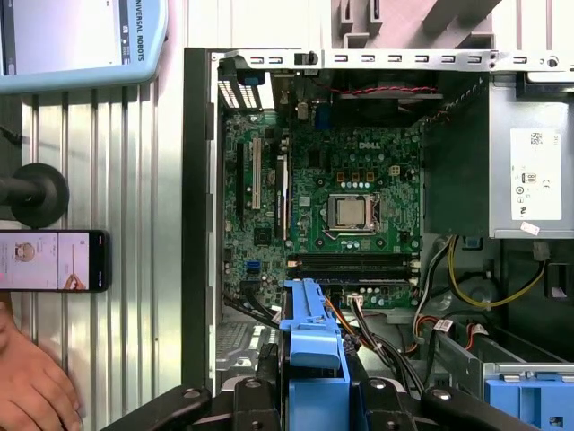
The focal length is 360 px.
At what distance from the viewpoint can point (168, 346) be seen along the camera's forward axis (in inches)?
18.02

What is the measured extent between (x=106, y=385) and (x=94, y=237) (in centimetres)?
19.5

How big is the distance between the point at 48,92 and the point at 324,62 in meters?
0.368

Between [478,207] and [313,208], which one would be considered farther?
[313,208]

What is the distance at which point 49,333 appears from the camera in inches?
18.04

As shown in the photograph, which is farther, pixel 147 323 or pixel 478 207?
pixel 147 323

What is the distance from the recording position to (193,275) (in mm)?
285

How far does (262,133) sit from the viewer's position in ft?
1.452

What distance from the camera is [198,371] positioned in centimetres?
28.4

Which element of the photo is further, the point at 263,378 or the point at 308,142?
the point at 308,142

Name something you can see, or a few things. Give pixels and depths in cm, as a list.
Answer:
- motherboard (332, 206): 43.7 cm
- disk (313, 345): 12.2 cm
- phone (54, 260): 44.8 cm

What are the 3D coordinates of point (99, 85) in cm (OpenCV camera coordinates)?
(-23.2, -16.5, 43.4)

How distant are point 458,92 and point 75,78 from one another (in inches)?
17.17

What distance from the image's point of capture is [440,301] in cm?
44.7

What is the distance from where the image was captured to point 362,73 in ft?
0.959

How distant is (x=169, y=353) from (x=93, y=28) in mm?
418

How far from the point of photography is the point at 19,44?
1.424 ft

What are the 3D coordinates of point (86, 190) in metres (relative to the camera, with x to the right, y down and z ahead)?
(-0.263, -0.038, 0.461)
